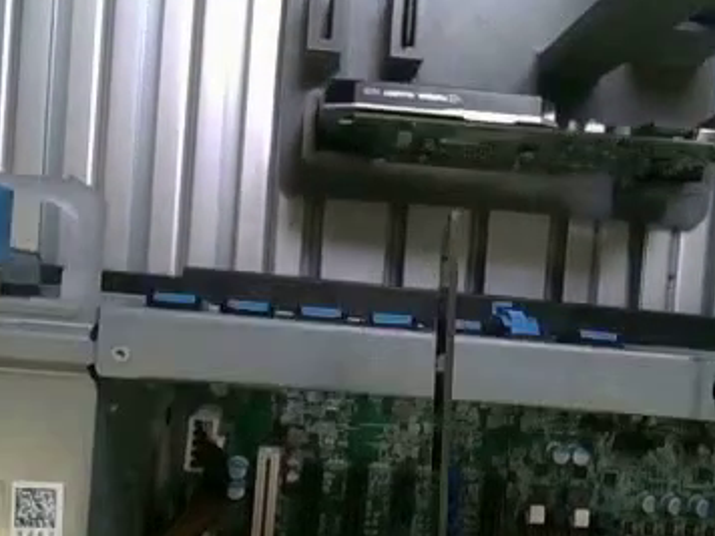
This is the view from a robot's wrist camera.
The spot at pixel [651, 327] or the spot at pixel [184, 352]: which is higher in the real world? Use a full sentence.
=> Of the spot at pixel [651, 327] and the spot at pixel [184, 352], the spot at pixel [184, 352] is higher.
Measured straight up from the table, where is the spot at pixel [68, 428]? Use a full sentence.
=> Measured up from the table, the spot at pixel [68, 428] is at 16.4 cm.
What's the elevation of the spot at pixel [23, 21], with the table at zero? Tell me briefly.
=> The spot at pixel [23, 21] is 0.0 cm above the table.
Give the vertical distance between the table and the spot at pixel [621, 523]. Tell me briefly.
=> The spot at pixel [621, 523] is 1.8 cm above the table.
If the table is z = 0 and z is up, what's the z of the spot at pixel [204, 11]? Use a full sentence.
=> Measured up from the table, the spot at pixel [204, 11] is at 0.0 cm.
